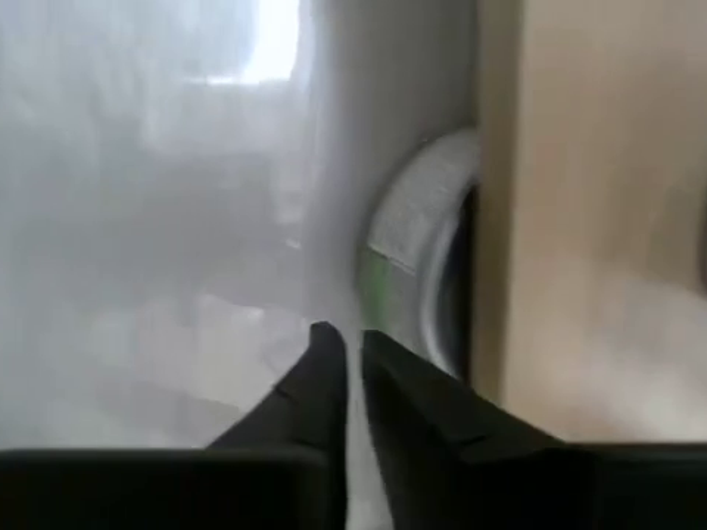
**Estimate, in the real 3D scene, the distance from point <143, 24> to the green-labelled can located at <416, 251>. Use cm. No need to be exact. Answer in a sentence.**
The actual distance between point <143, 24> and the green-labelled can located at <416, 251> is close to 9 cm.

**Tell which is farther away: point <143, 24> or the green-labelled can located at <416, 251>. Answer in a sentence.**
Measured from the camera, the farther of point <143, 24> and the green-labelled can located at <416, 251> is the green-labelled can located at <416, 251>.

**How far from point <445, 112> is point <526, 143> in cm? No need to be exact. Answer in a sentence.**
The straight-line distance between point <526, 143> and point <445, 112> is 4 cm.

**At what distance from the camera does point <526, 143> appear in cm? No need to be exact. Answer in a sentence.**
Point <526, 143> lies at roughly 12 cm from the camera.

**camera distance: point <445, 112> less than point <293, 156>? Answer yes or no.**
no

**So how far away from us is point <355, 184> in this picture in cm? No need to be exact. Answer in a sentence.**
The distance from the camera to point <355, 184> is 14 cm.

